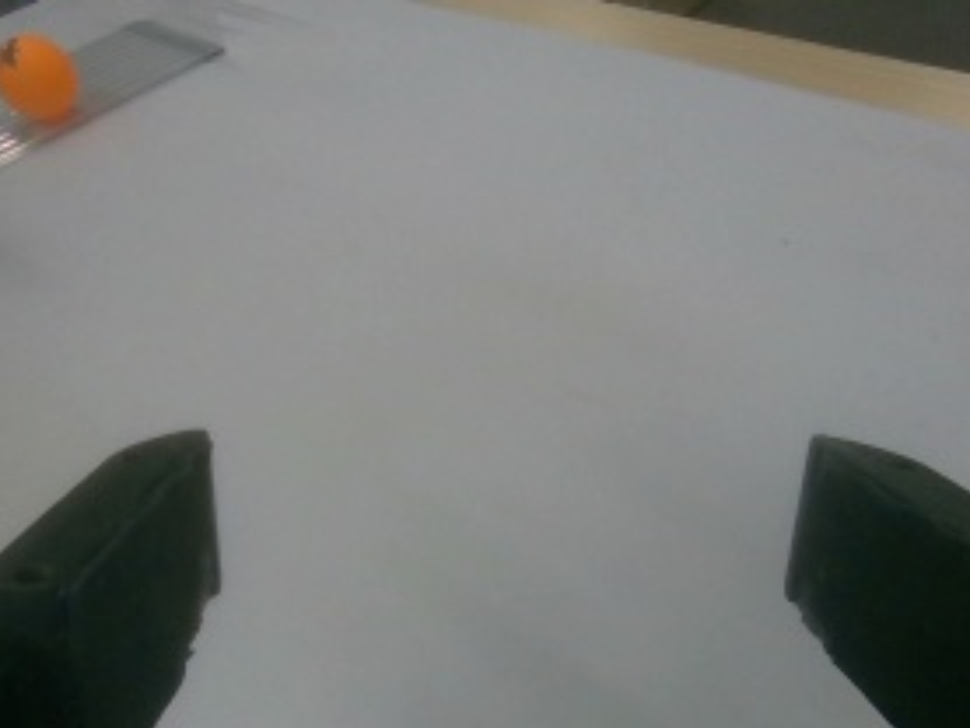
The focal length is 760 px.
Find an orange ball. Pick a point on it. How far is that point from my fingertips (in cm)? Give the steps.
Where the fingertips would meet: at (493, 464), depth ≈ 11.2 cm
Orange ball: at (33, 75), depth ≈ 38.5 cm
Forward = object depth - fingertip depth = 38.5 - 11.2 = 27.3 cm
Right of the fingertips ≈ -21.2 cm
Down from the fingertips ≈ -18.2 cm
Straight-line distance = √(forward² + right² + down²) = √(27.3² + (-21.2)² + (-18.2)²) = 39.1 cm
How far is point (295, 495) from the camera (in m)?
0.233
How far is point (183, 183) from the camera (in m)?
0.358
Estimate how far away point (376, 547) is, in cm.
21.7
